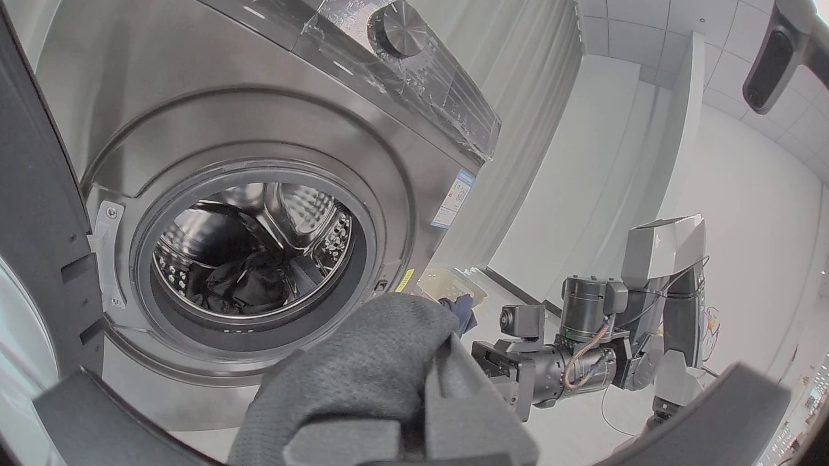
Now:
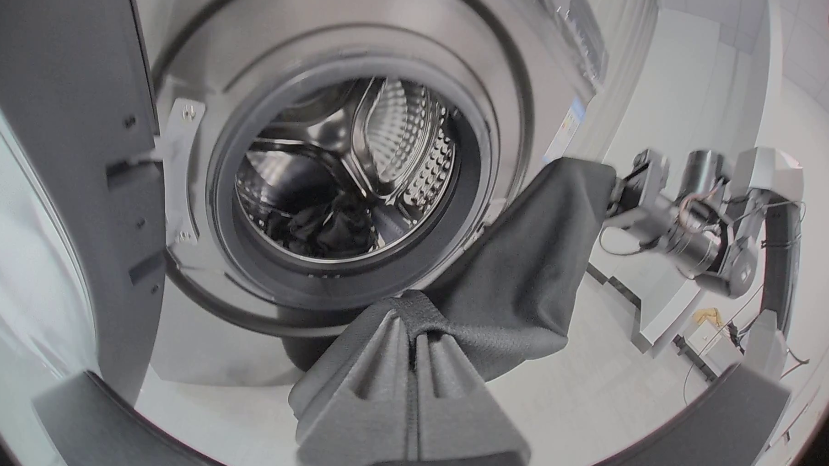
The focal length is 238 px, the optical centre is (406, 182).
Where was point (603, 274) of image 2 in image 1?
[534, 302]
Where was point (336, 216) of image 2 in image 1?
[249, 274]
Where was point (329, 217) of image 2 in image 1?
[243, 275]
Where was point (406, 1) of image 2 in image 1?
[283, 118]
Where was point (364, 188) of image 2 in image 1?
[281, 241]
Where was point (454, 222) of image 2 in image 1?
[351, 283]
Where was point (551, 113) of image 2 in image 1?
[435, 188]
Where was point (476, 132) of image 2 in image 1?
[356, 215]
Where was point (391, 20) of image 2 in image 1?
[270, 135]
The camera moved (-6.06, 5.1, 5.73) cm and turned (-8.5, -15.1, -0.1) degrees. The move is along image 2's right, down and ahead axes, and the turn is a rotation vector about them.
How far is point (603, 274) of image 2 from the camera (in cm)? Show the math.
Match in image 1: (534, 302)
Lens distortion: too large to triangulate
Depth by eye ≈ 169.6 cm
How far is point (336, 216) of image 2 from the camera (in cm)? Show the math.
Match in image 1: (249, 274)
Lens distortion: too large to triangulate
Depth by eye ≈ 41.3 cm
